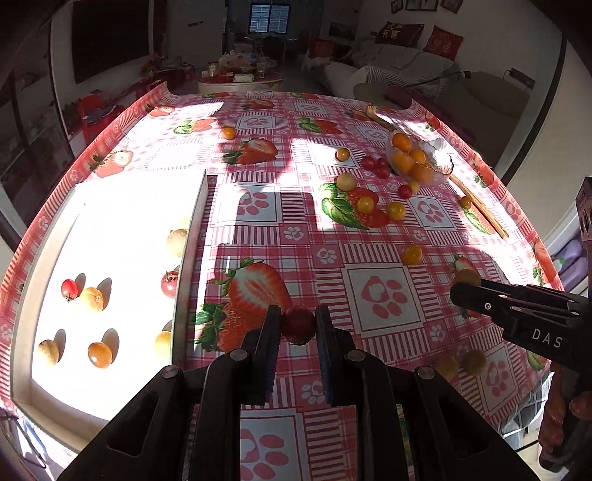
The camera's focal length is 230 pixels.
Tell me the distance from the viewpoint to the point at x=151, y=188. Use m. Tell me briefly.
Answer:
I'd estimate 0.229 m.
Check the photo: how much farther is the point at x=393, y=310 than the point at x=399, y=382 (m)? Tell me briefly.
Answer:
0.129 m, approximately.
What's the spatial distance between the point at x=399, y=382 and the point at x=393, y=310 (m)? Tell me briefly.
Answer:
It comes to 0.140 m.
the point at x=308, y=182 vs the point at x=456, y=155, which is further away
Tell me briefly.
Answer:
The point at x=456, y=155 is more distant.
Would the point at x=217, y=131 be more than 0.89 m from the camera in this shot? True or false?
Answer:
false
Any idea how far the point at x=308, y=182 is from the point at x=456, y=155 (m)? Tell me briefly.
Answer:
About 0.428 m apart.
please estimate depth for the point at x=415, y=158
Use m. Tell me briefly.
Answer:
Maybe 0.337 m.
